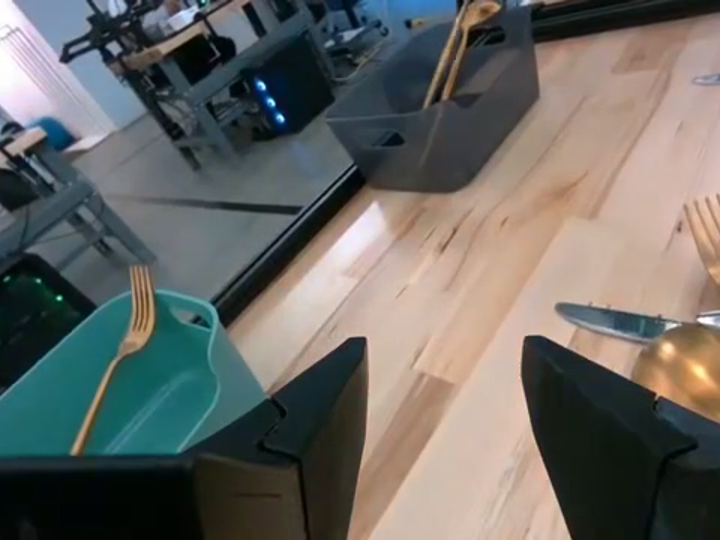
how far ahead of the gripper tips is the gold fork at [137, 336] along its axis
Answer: 19.2 cm more.
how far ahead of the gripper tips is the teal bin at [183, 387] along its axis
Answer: 21.4 cm more.
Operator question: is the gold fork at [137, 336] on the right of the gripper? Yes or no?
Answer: No
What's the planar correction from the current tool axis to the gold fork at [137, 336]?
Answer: It's 18.6 cm to the left and 9.4 cm down.
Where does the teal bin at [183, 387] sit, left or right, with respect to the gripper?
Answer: The teal bin at [183, 387]? left.
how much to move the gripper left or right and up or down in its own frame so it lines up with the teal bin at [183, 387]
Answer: Aligning the claw with the teal bin at [183, 387] in the gripper's own frame takes 17.3 cm to the left and 14.8 cm down.
